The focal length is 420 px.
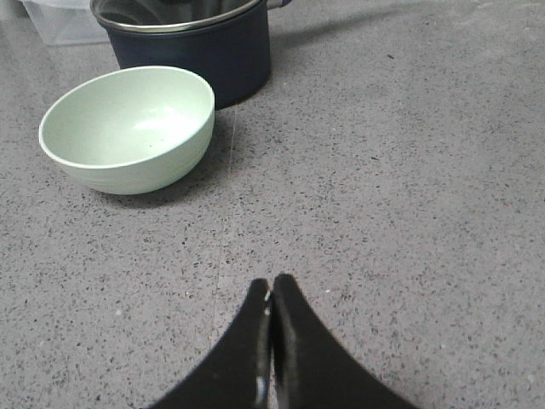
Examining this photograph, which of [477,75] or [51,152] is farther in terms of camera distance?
[477,75]

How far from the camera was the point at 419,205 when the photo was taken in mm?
309

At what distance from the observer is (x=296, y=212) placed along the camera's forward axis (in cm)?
31.4

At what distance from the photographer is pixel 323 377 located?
68 mm

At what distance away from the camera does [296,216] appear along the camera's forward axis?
12.25 inches

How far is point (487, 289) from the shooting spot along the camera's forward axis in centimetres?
25.8

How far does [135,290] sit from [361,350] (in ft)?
0.484

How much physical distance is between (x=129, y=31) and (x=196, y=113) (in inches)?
3.51

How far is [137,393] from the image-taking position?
23.2 cm

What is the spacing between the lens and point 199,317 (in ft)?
0.855

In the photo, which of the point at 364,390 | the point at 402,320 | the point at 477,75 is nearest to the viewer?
the point at 364,390

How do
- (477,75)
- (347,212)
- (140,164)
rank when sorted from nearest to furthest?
1. (140,164)
2. (347,212)
3. (477,75)

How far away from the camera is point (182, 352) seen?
0.246m

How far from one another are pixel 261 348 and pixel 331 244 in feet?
0.713

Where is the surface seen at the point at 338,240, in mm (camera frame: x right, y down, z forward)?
(48, 32, 292)

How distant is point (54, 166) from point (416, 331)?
325 millimetres

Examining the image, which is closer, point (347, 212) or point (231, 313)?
point (231, 313)

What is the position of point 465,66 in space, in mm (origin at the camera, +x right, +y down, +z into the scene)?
(201, -132, 436)

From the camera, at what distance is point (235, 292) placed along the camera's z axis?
0.888 feet

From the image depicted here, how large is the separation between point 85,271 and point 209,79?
20.3 centimetres

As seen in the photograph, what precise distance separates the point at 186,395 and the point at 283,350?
0.081 feet

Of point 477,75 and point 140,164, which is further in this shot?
point 477,75

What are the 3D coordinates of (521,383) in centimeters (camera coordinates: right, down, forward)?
(13.1, 9.8, 21.9)
